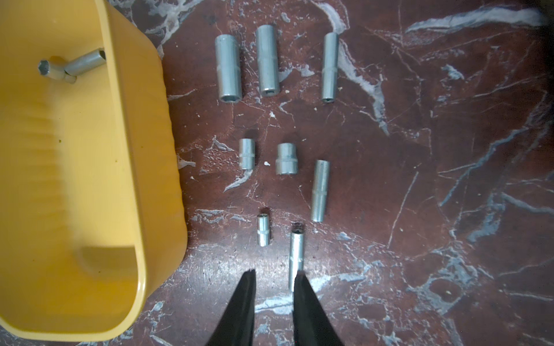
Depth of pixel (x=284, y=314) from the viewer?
Approximately 0.177 meters.
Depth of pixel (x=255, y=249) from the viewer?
Approximately 0.180 meters.
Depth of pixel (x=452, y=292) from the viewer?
Approximately 0.150 meters.
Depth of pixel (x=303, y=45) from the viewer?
Approximately 0.164 meters.
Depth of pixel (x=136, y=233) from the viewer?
Approximately 0.125 meters.
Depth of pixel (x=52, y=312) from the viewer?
Approximately 0.160 meters.
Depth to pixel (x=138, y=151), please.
Depth: 0.136 meters.
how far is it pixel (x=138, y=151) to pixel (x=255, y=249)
I get 0.121 meters.
